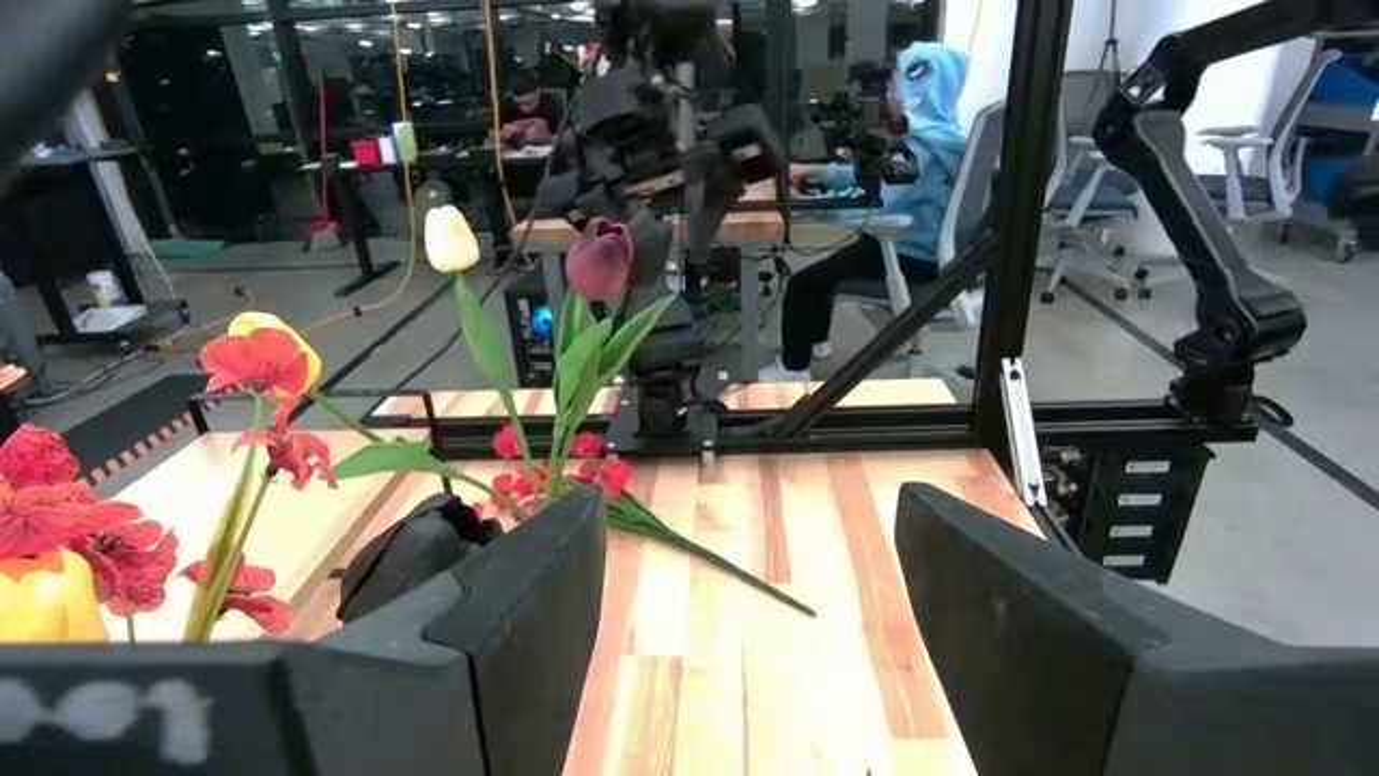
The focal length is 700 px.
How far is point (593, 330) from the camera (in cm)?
43.7
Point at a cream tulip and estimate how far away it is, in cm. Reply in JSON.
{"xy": [453, 246], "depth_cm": 48.1}
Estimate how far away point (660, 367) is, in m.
0.750
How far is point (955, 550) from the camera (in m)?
0.087
